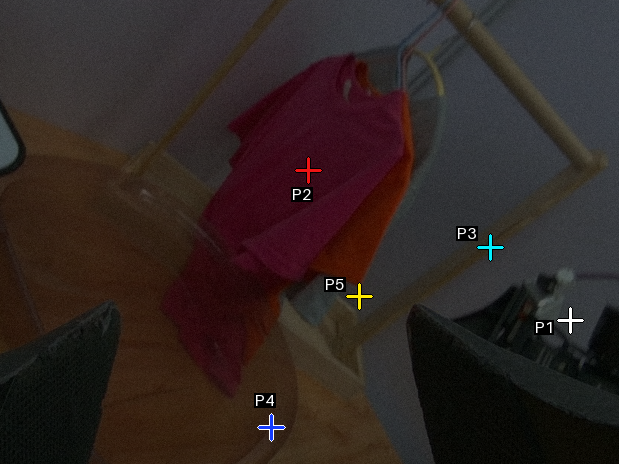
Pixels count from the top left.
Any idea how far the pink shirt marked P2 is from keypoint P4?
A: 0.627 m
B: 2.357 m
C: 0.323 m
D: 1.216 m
C
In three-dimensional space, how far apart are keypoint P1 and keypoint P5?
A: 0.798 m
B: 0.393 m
B
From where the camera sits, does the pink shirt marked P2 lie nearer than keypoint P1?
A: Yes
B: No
A
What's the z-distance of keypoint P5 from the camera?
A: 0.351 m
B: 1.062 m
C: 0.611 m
B
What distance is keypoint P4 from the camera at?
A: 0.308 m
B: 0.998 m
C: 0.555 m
C
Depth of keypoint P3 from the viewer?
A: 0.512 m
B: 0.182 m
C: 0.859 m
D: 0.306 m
C
